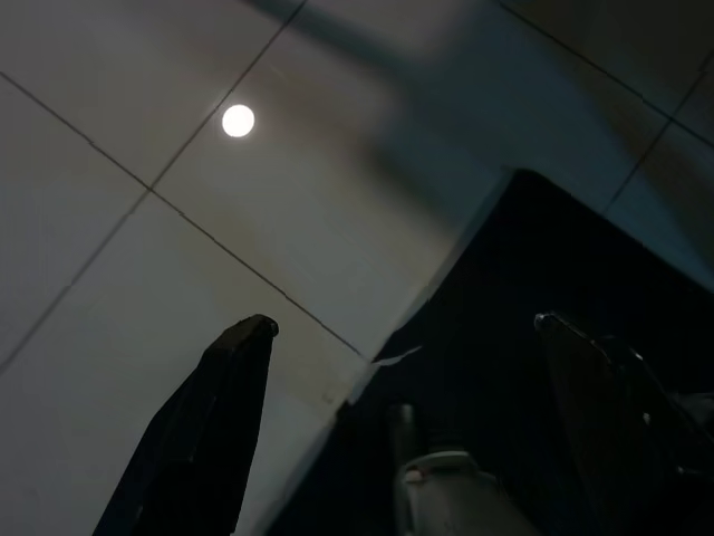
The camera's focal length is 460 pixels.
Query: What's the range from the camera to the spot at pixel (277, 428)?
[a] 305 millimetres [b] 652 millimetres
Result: [b] 652 millimetres
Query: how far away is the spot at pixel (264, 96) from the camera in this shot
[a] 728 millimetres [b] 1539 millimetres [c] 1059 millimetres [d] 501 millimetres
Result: [a] 728 millimetres
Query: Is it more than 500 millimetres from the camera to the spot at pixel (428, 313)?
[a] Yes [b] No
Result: [a] Yes
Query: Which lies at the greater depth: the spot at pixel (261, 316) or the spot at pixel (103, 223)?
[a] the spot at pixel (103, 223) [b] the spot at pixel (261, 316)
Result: [a] the spot at pixel (103, 223)
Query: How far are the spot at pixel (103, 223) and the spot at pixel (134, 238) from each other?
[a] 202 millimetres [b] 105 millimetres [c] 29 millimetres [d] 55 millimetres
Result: [d] 55 millimetres
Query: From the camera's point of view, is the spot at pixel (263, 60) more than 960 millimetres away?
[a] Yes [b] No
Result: [b] No
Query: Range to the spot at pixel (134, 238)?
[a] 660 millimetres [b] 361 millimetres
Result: [a] 660 millimetres
